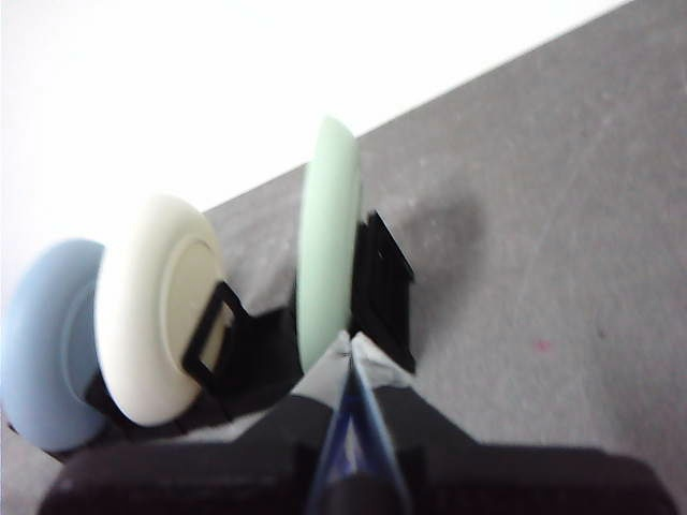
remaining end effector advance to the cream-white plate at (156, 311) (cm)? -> 20.7
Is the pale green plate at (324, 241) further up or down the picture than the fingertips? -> up
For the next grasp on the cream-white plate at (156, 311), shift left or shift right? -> left
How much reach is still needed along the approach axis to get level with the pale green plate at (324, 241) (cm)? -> 15.3
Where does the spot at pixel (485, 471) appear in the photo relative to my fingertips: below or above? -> below
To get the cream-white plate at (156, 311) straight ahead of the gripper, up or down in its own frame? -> down
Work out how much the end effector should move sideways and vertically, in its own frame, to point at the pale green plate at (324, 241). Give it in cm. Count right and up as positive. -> [-1.6, -2.3]
